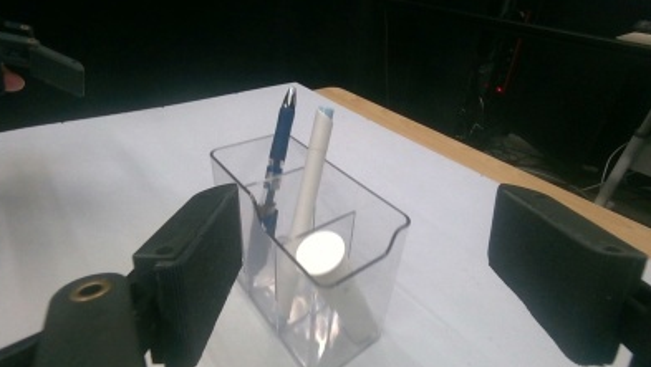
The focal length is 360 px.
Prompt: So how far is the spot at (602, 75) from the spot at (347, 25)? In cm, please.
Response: 104.0 cm.

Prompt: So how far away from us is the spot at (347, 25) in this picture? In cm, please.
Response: 130.4 cm.

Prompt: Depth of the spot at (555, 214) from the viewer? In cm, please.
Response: 7.9 cm.

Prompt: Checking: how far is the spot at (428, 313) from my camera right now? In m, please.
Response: 0.263 m.

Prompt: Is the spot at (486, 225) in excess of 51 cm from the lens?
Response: No.

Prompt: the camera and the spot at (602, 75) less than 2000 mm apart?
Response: Yes.

